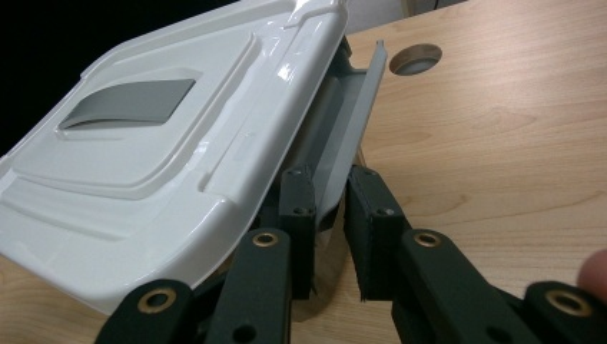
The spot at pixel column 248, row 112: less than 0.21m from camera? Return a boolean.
true

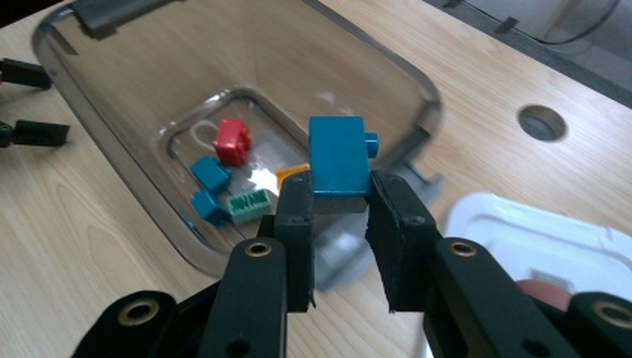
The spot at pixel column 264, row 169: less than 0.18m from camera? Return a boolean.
false

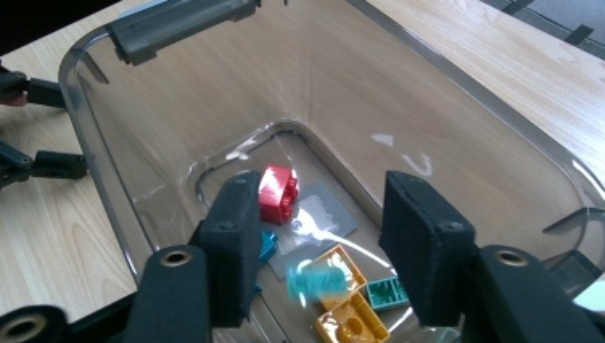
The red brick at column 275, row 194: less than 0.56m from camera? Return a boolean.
true

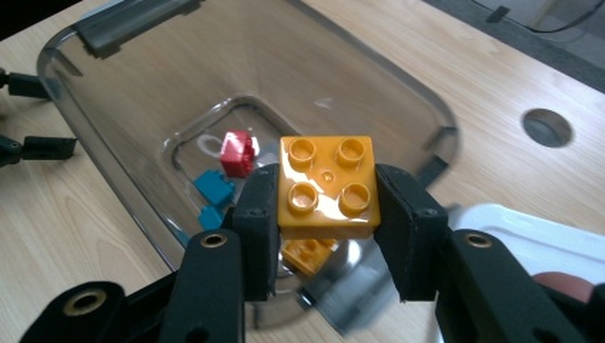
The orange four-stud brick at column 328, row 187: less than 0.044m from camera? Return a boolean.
false

